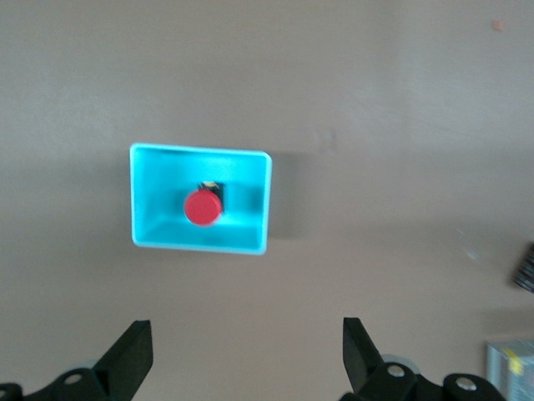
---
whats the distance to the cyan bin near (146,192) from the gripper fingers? My estimate: 24.7 centimetres.
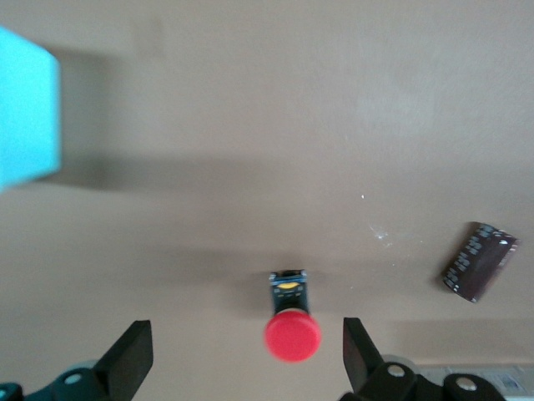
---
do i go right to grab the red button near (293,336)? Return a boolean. True
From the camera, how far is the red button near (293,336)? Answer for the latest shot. The camera is 21.8 centimetres from the red button near (293,336).
